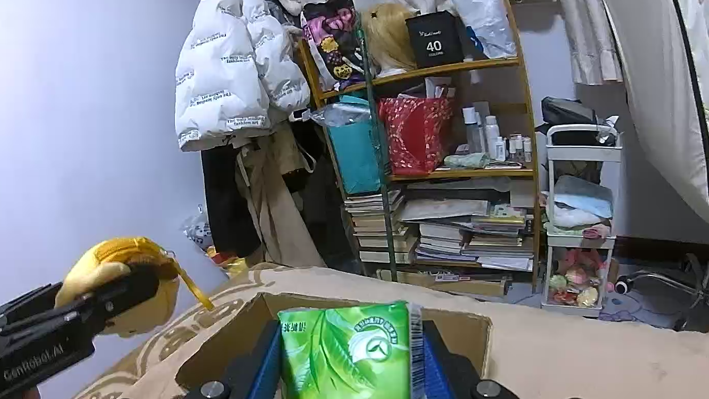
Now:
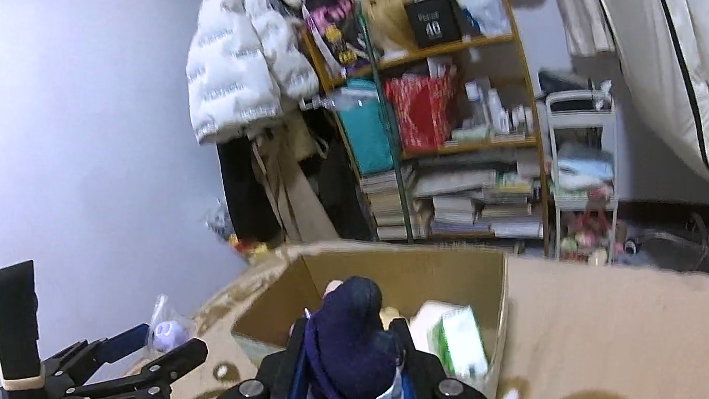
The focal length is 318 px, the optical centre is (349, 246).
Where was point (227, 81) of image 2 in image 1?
[214, 87]
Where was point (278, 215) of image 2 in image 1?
[258, 230]
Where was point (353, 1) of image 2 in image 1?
[354, 13]
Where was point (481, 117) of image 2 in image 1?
[477, 143]
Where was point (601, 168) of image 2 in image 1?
[599, 205]
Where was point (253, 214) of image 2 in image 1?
[233, 227]
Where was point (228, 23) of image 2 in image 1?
[223, 27]
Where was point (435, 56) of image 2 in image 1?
[434, 76]
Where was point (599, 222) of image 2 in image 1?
[591, 259]
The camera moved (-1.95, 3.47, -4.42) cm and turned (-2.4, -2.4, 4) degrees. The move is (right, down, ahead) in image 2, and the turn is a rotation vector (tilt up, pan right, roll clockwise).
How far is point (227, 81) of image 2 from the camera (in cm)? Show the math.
In image 1: (214, 87)
Lens distortion: too large to triangulate
Estimated depth: about 83.2 cm
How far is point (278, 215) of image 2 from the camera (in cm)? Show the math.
In image 1: (258, 230)
Lens distortion: small
Without the rotation = (258, 230) rotated by (2.4, 2.4, -4) degrees = (271, 223)
Shift in y = 223 - 215 = 8 px, too small to triangulate
Estimated depth: about 127.4 cm
